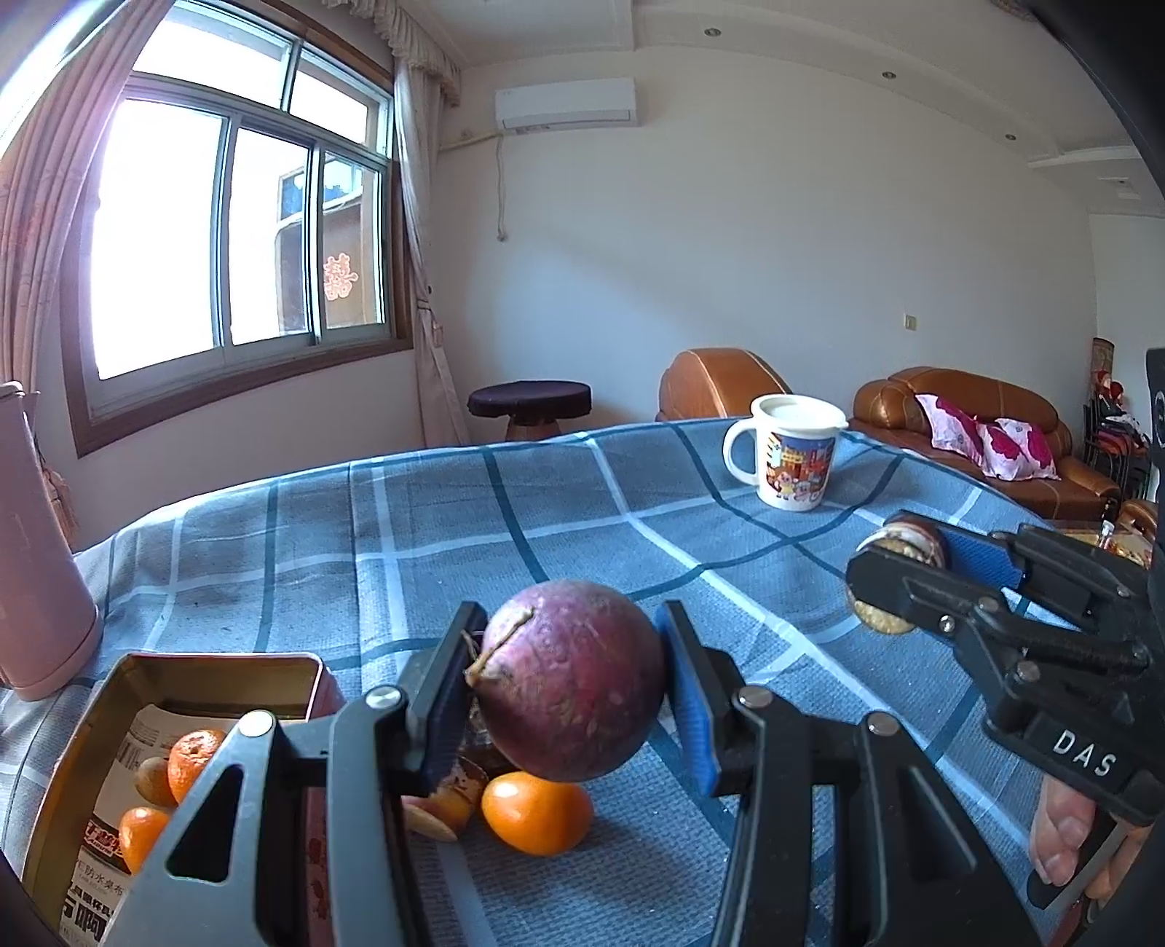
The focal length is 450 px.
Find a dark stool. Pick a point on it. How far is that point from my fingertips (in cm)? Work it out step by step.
Where the fingertips would meet: pixel (568, 614), depth ≈ 13.1 cm
Dark stool: pixel (536, 406), depth ≈ 200.4 cm
Ahead = object depth - fingertip depth = 200.4 - 13.1 = 187.3 cm
Right of the fingertips ≈ -15.2 cm
Down from the fingertips ≈ -45.7 cm
Distance = √(ahead² + right² + down²) = √(187.3² + (-15.2)² + (-45.7)²) = 193.4 cm
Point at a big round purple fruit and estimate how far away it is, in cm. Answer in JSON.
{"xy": [564, 679], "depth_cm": 8.4}
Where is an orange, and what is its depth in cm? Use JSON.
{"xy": [539, 816], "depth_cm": 12.2}
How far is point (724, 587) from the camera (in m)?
0.281
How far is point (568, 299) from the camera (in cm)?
227.4
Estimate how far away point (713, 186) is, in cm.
189.6
